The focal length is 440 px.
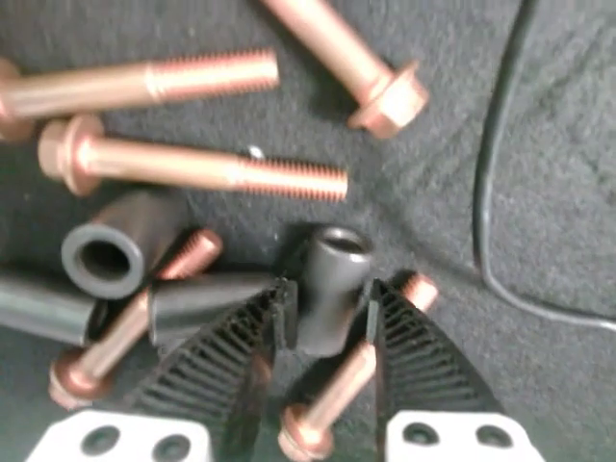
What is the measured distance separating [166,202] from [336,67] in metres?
0.059

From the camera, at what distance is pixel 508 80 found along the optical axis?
0.361 ft

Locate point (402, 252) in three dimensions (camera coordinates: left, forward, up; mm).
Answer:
(-31, 137, -8)

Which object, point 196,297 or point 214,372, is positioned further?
point 196,297

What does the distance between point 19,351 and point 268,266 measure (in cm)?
10.1

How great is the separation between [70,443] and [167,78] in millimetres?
82

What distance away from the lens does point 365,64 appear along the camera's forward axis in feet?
0.346

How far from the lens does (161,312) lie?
127mm

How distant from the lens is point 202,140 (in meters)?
0.125

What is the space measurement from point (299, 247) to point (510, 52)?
0.258 feet

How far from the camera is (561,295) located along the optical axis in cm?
13.6

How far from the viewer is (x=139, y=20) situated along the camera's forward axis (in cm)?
11.1

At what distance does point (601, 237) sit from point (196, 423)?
0.118 m

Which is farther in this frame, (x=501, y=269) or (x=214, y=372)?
(x=501, y=269)

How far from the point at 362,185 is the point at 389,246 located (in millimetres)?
22

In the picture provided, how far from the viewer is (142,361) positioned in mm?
164

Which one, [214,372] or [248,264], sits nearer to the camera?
[214,372]

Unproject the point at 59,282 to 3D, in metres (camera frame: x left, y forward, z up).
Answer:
(0.076, 0.138, -0.018)

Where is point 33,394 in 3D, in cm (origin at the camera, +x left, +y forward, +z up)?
(10.7, 17.3, -6.7)

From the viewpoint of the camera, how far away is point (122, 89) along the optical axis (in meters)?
0.108

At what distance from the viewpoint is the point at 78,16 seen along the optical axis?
0.364ft
